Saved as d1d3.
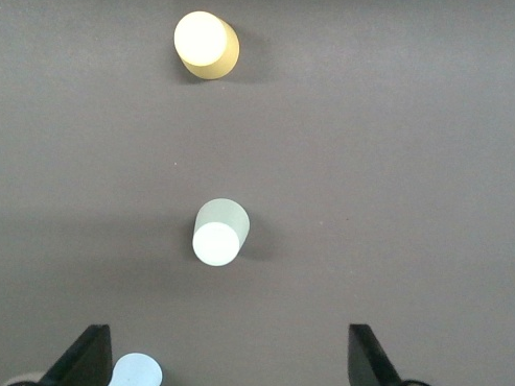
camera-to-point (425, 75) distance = 0.521 m
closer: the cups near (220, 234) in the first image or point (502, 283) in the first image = The cups near (220, 234) in the first image
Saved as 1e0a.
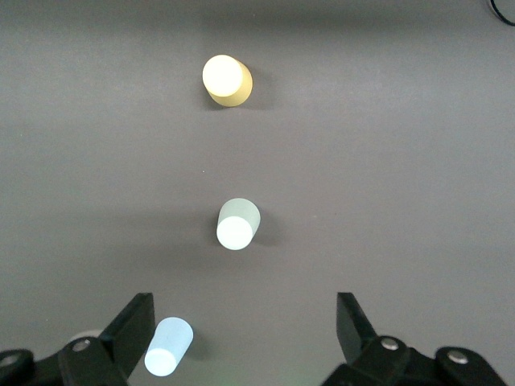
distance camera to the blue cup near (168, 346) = 0.548 m
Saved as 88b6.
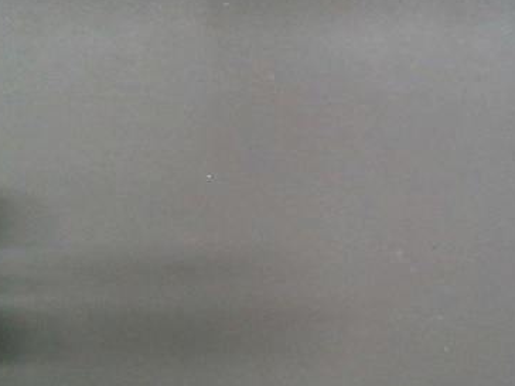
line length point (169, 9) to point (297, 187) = 0.217 m
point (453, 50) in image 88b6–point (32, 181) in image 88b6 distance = 0.454 m
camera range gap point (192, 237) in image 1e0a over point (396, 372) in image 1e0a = 0.490 m
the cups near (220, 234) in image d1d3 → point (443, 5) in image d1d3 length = 0.393 m
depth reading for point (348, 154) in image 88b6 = 0.558 m
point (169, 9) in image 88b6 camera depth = 0.553 m
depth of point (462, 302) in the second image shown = 0.591 m
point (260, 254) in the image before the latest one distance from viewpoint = 0.583 m
